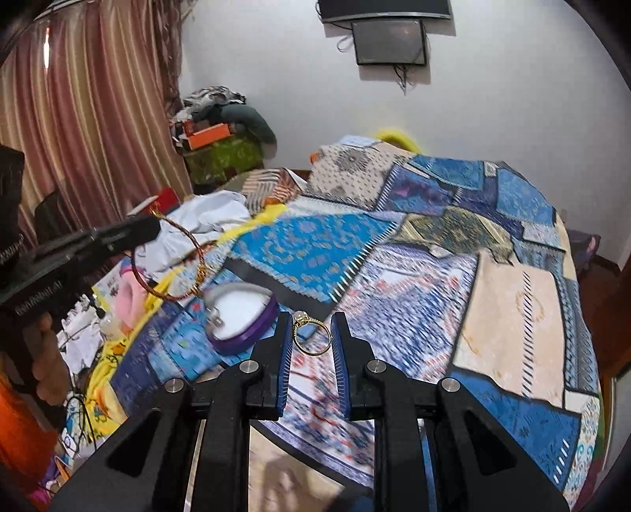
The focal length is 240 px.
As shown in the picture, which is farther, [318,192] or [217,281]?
[318,192]

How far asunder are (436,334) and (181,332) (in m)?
0.326

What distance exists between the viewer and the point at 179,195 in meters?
1.678

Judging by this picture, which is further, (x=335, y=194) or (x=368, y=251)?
(x=335, y=194)

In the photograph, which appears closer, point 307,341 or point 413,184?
point 307,341

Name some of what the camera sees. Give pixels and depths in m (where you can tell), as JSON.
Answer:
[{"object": "round purple box", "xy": [242, 318], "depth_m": 0.285}, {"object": "curtain", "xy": [79, 118]}, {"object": "patchwork bedspread", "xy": [453, 275], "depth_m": 0.258}, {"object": "gold ring", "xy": [310, 334]}, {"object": "orange box", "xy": [207, 136], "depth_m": 1.330}]

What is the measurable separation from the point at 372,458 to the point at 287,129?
1.826 m

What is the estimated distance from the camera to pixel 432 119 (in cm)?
107.7

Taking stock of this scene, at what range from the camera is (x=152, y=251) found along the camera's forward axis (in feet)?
2.463

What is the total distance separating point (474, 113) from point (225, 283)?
4.743 ft

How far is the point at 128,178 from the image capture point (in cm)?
136.4

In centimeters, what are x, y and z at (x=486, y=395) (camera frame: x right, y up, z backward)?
(15.6, -11.8, -14.5)

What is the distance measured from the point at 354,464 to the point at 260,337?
0.190 m

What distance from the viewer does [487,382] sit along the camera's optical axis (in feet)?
0.509

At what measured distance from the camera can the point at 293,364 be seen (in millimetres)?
216

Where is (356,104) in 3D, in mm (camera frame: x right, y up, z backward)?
(299, 953, -1242)

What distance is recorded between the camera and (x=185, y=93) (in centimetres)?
160.6

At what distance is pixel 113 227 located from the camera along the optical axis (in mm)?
118
